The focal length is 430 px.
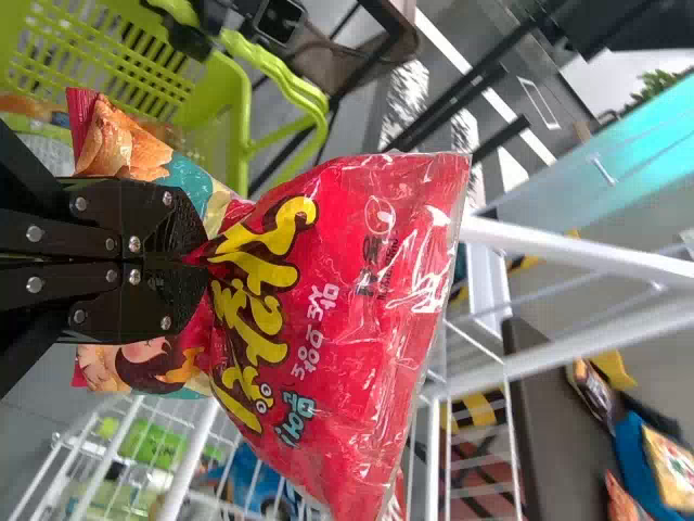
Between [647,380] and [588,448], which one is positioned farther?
[647,380]

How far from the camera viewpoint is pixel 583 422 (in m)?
1.119

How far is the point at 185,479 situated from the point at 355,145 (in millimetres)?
2350

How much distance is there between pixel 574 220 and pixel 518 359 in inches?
64.30

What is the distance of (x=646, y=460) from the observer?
108.9 centimetres

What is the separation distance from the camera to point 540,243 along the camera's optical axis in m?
0.312

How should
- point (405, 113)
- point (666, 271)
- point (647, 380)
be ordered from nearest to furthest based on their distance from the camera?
1. point (666, 271)
2. point (647, 380)
3. point (405, 113)

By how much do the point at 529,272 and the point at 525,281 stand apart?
1.79 inches

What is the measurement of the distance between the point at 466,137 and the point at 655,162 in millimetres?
2329

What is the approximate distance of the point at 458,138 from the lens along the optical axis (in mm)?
3730

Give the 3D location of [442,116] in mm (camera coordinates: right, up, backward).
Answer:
(423, 657, -1980)

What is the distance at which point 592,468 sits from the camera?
1.032 meters

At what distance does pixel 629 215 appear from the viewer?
5.465 feet

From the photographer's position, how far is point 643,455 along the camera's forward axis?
1.106m

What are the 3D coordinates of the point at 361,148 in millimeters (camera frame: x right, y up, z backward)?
(58, 648, -2519)

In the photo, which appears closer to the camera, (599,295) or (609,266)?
(609,266)

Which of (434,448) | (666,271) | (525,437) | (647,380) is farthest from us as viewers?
(647,380)

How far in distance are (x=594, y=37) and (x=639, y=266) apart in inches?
57.73

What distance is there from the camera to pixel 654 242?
1.529 meters

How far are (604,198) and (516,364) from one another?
5.312 feet

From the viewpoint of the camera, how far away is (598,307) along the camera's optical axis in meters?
1.429

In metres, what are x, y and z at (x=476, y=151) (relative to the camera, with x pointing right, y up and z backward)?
(0.555, 0.476, -1.900)
